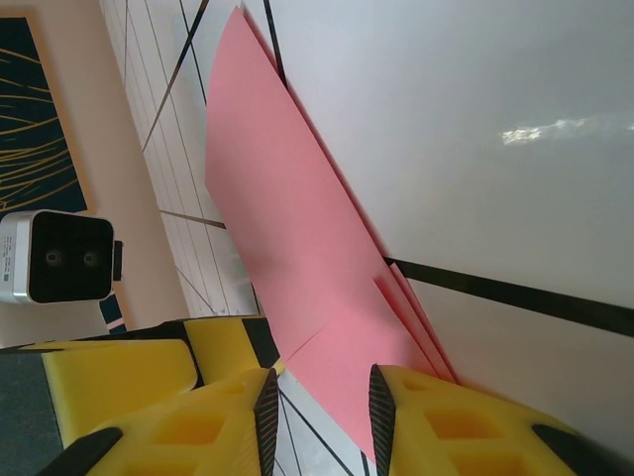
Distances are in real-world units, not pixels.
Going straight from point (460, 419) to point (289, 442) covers 21.0 cm.
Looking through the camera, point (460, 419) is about 7.1 cm away.
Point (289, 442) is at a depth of 25.2 cm.
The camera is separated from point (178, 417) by 7.1 cm.
